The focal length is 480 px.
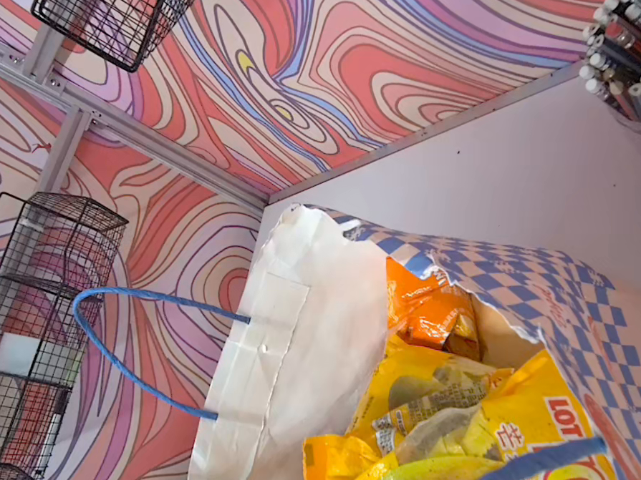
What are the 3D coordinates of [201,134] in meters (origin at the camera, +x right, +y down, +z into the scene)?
(-0.220, -0.182, 0.899)

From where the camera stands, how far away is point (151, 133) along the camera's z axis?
91.9cm

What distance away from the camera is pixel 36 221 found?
0.770 m

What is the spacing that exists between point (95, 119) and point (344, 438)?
76.9 cm

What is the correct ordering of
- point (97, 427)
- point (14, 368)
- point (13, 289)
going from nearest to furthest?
1. point (14, 368)
2. point (13, 289)
3. point (97, 427)

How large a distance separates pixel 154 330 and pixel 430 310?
26.38 inches

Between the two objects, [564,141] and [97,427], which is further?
[97,427]

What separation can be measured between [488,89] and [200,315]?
2.102 ft

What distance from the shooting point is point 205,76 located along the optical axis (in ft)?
2.469

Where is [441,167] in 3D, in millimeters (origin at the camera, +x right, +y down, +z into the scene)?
(161, -91, 643)

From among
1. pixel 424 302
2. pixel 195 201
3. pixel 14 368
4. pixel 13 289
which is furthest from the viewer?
pixel 195 201

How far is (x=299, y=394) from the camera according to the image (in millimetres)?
395

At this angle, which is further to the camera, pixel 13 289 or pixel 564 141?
pixel 13 289

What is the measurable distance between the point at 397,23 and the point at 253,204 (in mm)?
544

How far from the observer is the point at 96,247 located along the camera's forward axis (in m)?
0.837

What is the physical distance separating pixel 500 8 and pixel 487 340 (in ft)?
1.197

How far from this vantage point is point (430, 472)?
0.763 ft

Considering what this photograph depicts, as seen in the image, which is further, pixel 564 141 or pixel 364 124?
pixel 364 124

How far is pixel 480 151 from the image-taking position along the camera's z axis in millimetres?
599

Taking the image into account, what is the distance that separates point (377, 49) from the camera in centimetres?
62.2

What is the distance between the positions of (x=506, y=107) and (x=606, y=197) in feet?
0.613

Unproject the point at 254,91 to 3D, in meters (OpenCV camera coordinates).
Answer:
(-0.103, -0.216, 0.755)

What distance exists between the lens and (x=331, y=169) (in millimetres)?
892
